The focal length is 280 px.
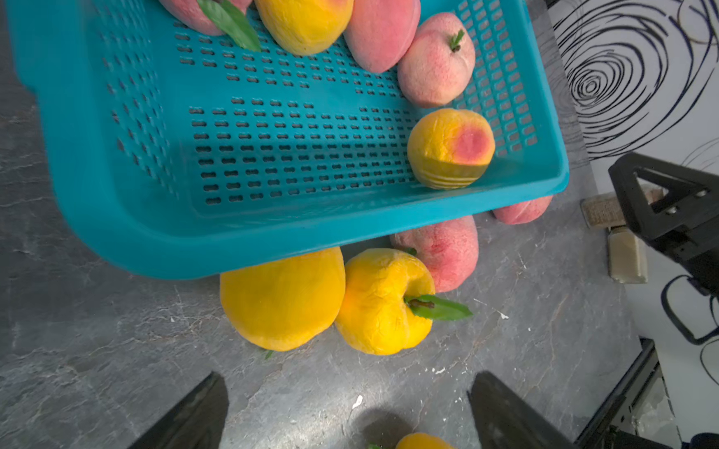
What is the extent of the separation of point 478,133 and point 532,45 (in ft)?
0.355

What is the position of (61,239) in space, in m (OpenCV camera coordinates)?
(-0.169, 0.008, 0.148)

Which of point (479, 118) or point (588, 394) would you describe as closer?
point (479, 118)

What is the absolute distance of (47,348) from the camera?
0.138 metres

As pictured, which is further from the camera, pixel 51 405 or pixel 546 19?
pixel 546 19

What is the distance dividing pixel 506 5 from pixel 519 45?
40 millimetres

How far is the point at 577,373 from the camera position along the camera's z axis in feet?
1.378

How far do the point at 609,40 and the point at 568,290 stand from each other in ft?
1.674

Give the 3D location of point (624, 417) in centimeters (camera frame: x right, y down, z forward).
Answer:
(41.7, 28.6, 44.9)

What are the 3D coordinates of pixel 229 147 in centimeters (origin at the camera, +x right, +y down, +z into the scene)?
(-9.9, -5.4, 20.5)

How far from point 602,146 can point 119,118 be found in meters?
0.820

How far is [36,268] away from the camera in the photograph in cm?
14.1

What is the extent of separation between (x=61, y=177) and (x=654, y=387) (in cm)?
85.7

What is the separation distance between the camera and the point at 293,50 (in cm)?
22.8

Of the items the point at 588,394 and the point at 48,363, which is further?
the point at 588,394

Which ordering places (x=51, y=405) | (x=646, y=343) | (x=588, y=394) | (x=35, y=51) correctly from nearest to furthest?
1. (x=35, y=51)
2. (x=51, y=405)
3. (x=588, y=394)
4. (x=646, y=343)

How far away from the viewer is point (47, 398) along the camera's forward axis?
0.442ft

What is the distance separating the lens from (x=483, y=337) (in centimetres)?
32.4

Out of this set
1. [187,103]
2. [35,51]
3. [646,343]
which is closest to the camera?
[35,51]

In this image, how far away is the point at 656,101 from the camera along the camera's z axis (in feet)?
1.827

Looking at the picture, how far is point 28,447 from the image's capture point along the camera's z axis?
128 millimetres

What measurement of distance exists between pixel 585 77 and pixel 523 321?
573 mm

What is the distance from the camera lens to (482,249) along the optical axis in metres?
0.352
